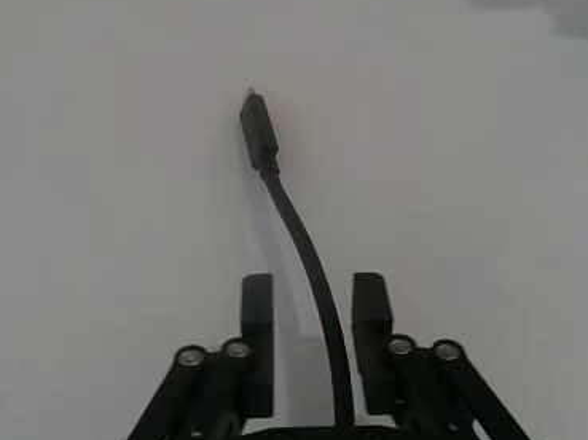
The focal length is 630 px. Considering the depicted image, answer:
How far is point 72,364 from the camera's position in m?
0.188

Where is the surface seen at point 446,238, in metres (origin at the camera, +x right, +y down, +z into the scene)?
(0.048, 0.006, 0.196)

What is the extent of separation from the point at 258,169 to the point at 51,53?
0.122m

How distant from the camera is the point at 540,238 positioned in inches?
7.58

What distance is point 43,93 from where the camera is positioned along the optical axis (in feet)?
0.844

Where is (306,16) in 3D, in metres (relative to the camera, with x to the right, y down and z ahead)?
(0.005, -0.084, 0.261)

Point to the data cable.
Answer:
[260, 136]

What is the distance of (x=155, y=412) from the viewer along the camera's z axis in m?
0.132

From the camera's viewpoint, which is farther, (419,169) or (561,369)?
(419,169)

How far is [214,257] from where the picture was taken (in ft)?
0.668

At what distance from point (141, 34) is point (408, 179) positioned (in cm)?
13.7

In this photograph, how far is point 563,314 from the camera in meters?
0.179

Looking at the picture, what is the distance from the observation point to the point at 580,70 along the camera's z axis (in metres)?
0.226

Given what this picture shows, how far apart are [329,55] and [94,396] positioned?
0.151 metres

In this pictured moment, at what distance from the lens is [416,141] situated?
0.717ft

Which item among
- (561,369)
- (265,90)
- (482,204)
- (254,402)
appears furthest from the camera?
(265,90)

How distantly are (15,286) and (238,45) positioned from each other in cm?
12.7

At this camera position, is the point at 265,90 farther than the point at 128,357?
Yes
